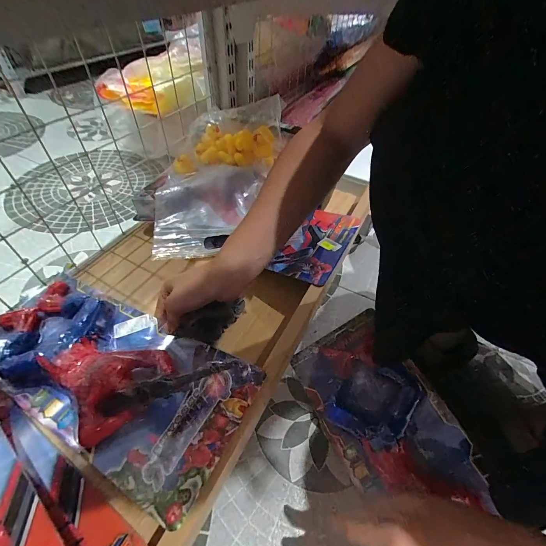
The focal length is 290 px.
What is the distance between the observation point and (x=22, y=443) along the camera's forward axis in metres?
0.30

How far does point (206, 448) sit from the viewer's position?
270 mm

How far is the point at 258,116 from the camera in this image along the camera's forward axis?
20.05 inches

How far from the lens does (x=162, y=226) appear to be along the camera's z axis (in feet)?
1.45

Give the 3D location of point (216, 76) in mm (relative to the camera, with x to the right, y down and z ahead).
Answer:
(-121, -428, 643)

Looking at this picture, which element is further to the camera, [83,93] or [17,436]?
[83,93]

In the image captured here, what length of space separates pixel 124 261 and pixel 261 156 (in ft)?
0.93

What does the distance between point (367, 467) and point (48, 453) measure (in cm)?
36.6

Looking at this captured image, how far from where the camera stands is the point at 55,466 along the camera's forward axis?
28.5cm

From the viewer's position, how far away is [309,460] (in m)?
0.39

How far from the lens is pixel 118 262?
0.48 metres

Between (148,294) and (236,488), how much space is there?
0.29 m

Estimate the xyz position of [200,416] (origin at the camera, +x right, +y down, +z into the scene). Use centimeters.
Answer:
(-7.3, 14.6, 29.5)

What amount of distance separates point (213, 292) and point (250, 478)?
0.25 m

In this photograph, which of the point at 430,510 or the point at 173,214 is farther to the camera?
the point at 173,214

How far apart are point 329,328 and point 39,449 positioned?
1.373 feet

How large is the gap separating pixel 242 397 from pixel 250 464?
155mm

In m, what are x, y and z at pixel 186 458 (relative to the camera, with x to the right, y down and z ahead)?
(-0.080, 0.171, 0.268)

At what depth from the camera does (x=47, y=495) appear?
0.889 ft

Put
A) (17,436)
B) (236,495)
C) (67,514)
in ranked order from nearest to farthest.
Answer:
(67,514) < (17,436) < (236,495)

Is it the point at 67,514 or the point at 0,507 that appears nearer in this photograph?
the point at 0,507

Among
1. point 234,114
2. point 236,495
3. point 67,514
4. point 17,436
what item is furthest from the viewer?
point 234,114

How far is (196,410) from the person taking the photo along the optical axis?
30.1 centimetres
